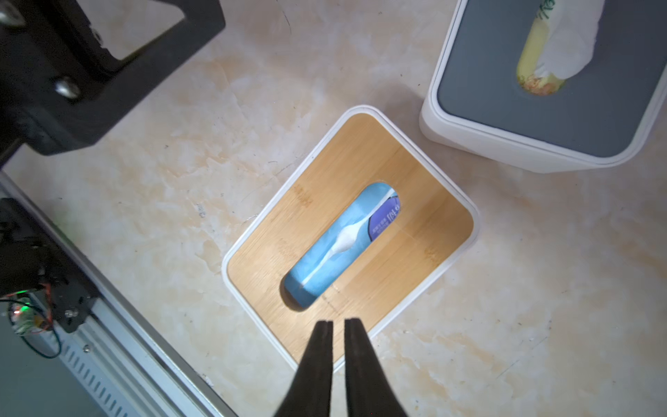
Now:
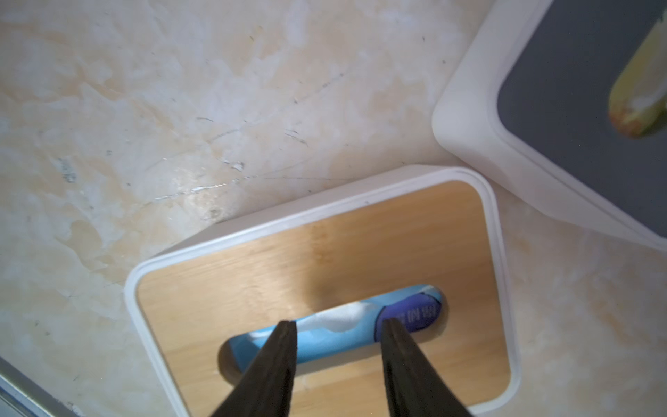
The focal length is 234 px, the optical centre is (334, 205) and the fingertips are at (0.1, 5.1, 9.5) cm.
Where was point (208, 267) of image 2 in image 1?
[255, 240]
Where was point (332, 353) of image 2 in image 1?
[349, 265]
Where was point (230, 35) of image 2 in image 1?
[282, 109]
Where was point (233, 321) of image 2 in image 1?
[279, 267]
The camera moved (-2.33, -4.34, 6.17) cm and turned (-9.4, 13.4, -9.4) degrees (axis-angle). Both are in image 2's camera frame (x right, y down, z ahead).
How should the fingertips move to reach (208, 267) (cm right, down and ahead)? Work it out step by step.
In image 1: (255, 240)
Lens distortion: small
With the camera's turn undone = (255, 240) rotated by (9.4, -13.4, 9.4) degrees = (186, 184)
Parallax in y = 184 - 267 = -83 px
Pixels from centre = 184 - 205 = -21 px
Depth = (focal length * move down - pixels from centre * move ahead) / parallax = (234 * (-4.34) - (-21) * 6.17) / (-83) = (-1015.56 - (-129.57)) / (-83) = -885.99 / (-83) = 10.7 cm
Right of the camera ~ -5.8 cm
Down from the camera ~ 2.6 cm
Offset = (right, down, depth) - fingertips = (-5.8, 2.6, 10.7) - (0.1, 5.1, 9.5) = (-5.9, -2.5, 1.2) cm
Between the fingers? no
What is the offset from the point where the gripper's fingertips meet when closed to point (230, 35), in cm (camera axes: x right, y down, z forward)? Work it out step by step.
In image 1: (282, 109)
Lens distortion: small
With the camera's turn undone = (282, 109) rotated by (9.4, -13.4, 9.4) degrees = (236, 36)
Parallax in x = 236 - 230 = 6 px, too small to triangulate
Depth by eye ~ 14.8 cm
Right of the camera ~ -6.6 cm
Down from the camera ~ -10.0 cm
Offset = (right, down, depth) - fingertips = (-6.6, -10.0, 14.8) - (0.1, 5.1, 9.5) = (-6.7, -15.1, 5.3) cm
Between the fingers? no
